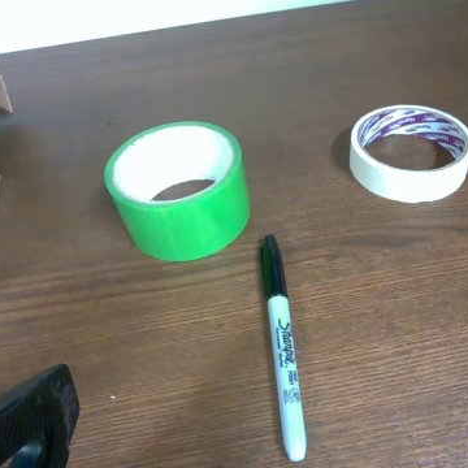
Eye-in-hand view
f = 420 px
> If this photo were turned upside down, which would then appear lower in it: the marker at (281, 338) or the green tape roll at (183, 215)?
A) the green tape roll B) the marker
A
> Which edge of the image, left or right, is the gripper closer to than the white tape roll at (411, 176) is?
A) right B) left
B
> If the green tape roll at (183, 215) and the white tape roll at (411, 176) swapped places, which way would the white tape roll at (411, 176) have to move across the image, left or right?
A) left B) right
A
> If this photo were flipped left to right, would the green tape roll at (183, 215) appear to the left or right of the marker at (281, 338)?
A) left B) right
B
